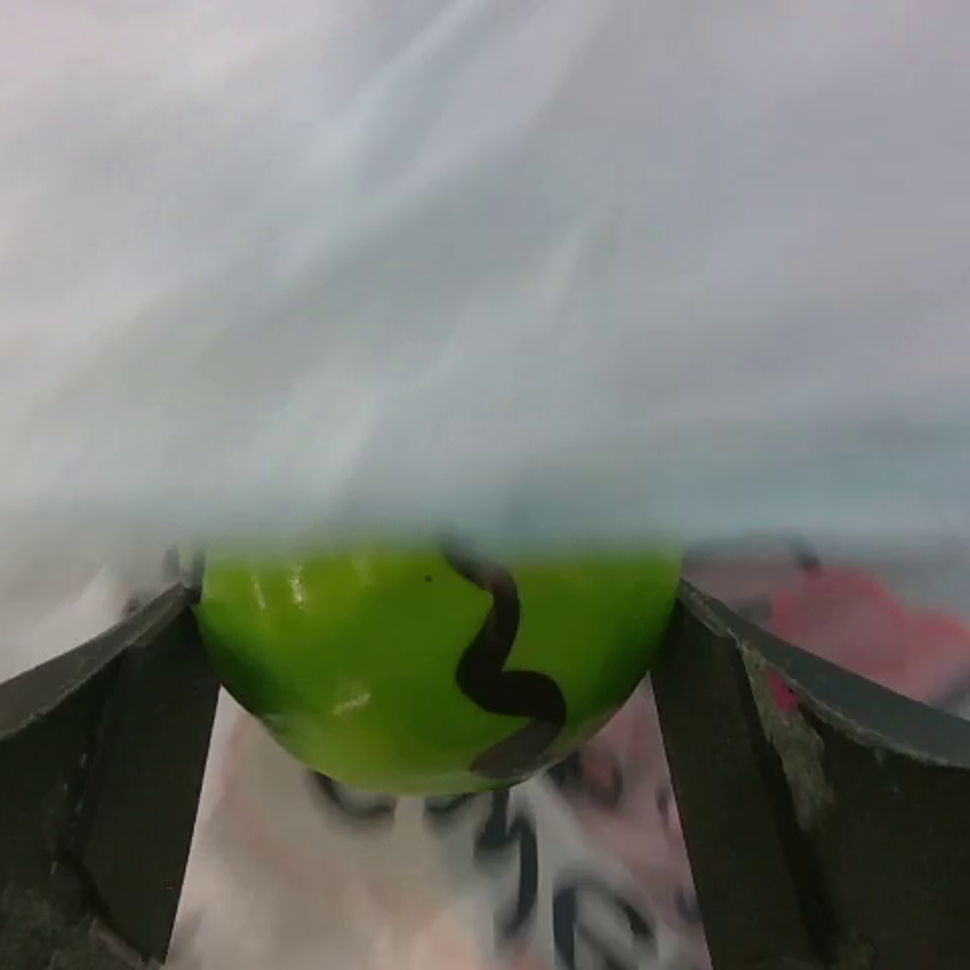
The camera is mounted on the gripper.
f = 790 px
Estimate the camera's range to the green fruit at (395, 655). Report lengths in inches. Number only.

4.1

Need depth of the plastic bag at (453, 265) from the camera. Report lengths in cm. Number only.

20.8

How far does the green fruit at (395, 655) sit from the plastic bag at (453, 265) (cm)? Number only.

13.0

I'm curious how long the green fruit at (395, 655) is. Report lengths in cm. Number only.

6.8

